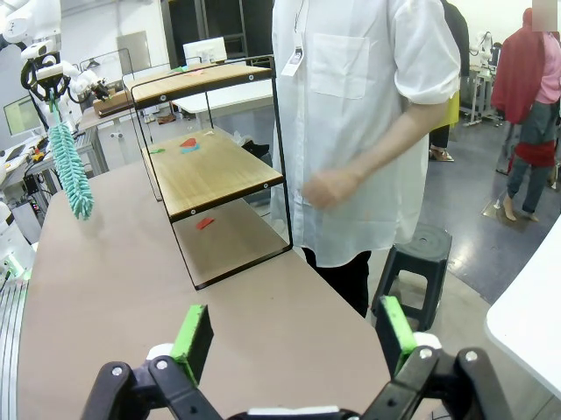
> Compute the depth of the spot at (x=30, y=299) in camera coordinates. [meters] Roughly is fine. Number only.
0.54
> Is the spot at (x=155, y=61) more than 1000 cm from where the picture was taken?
no
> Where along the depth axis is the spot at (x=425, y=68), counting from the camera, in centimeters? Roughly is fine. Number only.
47
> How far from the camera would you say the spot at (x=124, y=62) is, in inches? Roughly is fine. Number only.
209
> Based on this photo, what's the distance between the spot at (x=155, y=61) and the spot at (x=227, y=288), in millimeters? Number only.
6710
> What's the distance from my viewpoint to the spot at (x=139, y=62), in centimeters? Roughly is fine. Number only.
553
